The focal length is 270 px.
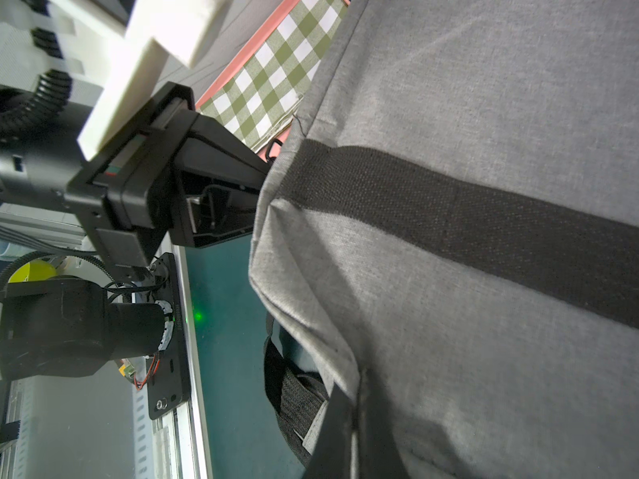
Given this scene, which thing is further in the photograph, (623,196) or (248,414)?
(248,414)

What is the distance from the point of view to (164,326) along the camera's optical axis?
0.379 metres

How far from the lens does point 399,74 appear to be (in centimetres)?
13.4

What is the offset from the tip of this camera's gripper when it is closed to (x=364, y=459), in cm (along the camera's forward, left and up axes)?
(-3.6, 0.1, 0.4)

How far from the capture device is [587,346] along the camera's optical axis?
83 millimetres

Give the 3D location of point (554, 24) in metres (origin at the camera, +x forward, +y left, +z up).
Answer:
(0.108, -0.105, 0.090)

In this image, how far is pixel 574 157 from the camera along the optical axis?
9.4cm

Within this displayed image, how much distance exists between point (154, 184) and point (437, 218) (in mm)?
126

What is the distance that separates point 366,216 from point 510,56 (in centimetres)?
9.6

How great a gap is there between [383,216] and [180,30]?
96mm

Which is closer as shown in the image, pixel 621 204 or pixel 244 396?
pixel 621 204

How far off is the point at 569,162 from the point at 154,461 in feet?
1.620

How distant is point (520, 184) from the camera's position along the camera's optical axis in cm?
9.9

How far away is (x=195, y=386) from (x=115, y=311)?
4.95 inches

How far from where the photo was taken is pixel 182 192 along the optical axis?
142 millimetres

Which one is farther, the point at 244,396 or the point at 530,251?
the point at 244,396

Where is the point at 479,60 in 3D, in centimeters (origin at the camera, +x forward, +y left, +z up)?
(12.0, -7.7, 8.0)

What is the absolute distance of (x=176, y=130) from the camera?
0.143m

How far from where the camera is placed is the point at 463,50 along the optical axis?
0.409ft

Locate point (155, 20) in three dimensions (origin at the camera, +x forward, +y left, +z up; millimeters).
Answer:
(96, 55, 69)

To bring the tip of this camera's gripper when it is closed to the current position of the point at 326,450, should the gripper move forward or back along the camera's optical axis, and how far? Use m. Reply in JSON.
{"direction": "back", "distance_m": 0.032}

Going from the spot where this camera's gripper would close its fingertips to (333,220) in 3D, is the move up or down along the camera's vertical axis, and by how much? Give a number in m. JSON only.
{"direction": "up", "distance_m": 0.057}

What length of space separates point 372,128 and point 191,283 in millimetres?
367

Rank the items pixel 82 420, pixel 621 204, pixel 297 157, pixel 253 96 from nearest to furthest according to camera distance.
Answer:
1. pixel 621 204
2. pixel 297 157
3. pixel 253 96
4. pixel 82 420

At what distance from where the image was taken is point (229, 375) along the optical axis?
32.9cm

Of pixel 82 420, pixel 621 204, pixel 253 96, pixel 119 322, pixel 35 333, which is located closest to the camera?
pixel 621 204

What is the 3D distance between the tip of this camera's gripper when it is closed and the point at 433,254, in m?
0.058
